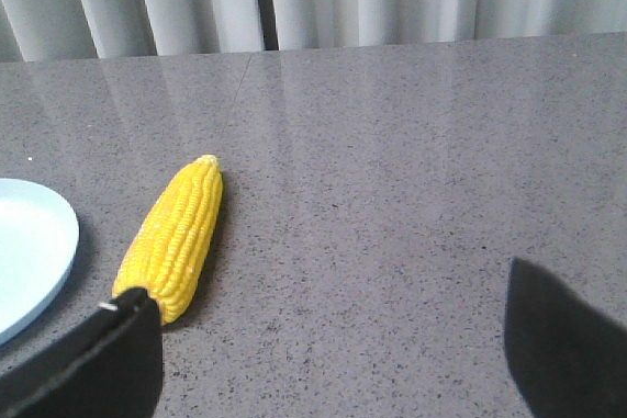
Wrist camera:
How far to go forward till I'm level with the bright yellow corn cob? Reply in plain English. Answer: It's 21.8 cm.
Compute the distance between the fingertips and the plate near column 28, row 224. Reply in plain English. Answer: The fingertips are 41.8 cm from the plate.
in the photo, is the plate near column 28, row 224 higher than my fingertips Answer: Yes.
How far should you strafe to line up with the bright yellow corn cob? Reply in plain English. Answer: Looks like 10.9 cm to the left.
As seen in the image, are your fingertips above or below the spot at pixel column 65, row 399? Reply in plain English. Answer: The fingertips appear above the spot at pixel column 65, row 399 in the image.
